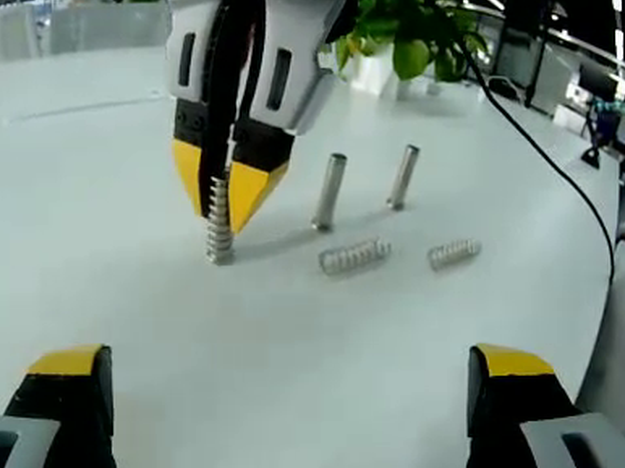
From where this photo was taken, how far away is the point at 174,331? Answer in inches. No need to be exact. Tell me briefly.
From where the picture was taken, the point at 174,331 is about 6 in away.
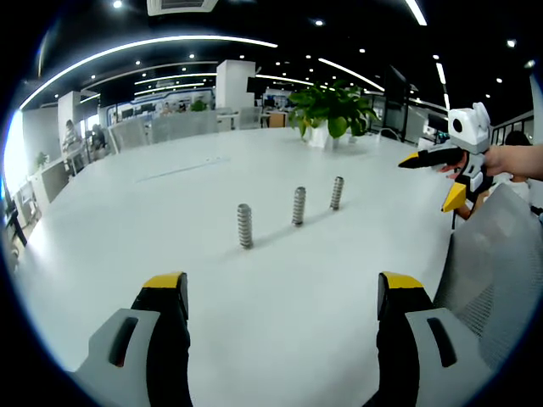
From where this photo was taken, how far away is the point at 331,225? Answer in inches. No need to be exact. Tell me briefly.
From where the picture was taken, the point at 331,225 is about 10 in away.
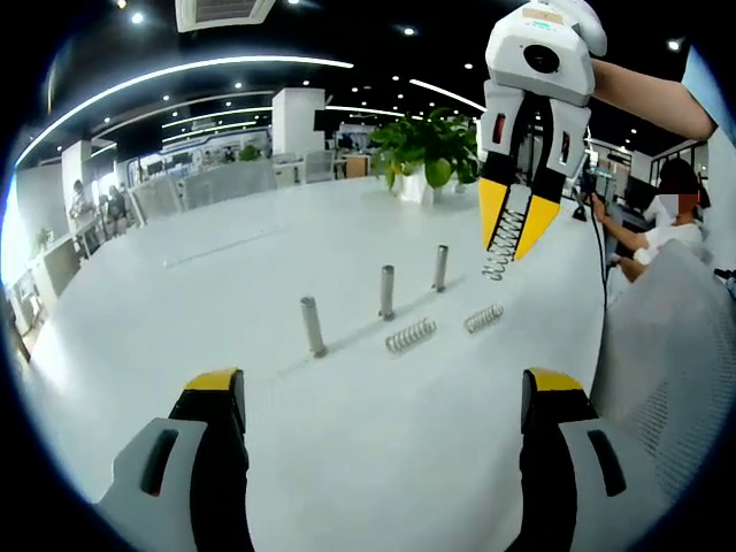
From where this photo was taken, how far away is the point at 523,252? Answer in inches. No need to be exact. Tell me briefly.
From where the picture was taken, the point at 523,252 is about 6 in away.
